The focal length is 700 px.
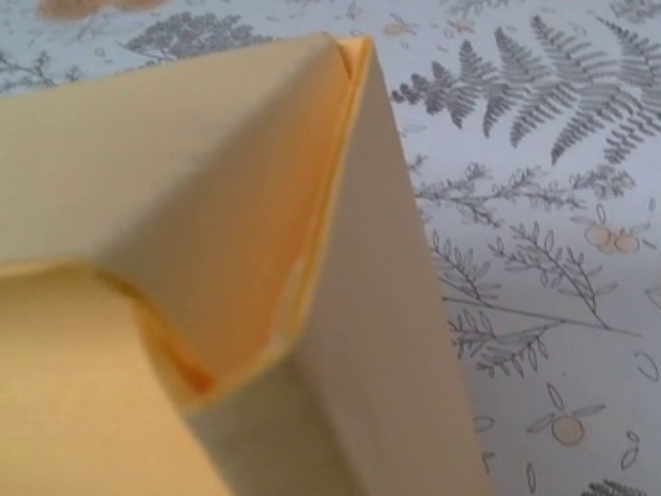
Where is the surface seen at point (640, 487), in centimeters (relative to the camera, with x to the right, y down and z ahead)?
(8.6, 6.6, 18.2)

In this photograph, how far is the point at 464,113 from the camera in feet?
0.971

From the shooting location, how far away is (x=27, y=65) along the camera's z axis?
0.376 m

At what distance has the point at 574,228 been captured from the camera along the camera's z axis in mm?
245

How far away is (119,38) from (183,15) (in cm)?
3.5

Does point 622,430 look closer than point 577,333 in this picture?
Yes

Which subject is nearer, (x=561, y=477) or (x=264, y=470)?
(x=264, y=470)

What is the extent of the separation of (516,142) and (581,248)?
6.0cm

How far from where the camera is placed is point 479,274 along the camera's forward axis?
24.0 centimetres

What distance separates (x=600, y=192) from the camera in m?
0.255

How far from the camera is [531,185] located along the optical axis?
263mm

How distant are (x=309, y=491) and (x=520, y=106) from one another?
26.5cm

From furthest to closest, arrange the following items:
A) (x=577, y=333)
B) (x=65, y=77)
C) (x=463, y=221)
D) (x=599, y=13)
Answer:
(x=65, y=77) > (x=599, y=13) > (x=463, y=221) > (x=577, y=333)

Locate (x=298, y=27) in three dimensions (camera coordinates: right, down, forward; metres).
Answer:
(-0.015, -0.109, 0.360)

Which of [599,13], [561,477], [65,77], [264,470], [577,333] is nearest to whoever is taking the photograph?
[264,470]

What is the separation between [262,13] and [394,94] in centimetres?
10.2

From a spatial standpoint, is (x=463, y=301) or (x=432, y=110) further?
(x=432, y=110)

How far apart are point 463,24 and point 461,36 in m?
0.010

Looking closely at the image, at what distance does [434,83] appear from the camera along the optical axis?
0.313 meters

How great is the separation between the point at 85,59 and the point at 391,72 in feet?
0.520

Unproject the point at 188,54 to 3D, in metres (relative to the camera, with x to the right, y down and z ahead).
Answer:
(-0.068, -0.094, 0.359)

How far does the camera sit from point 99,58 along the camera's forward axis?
14.60 inches

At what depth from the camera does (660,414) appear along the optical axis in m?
0.194
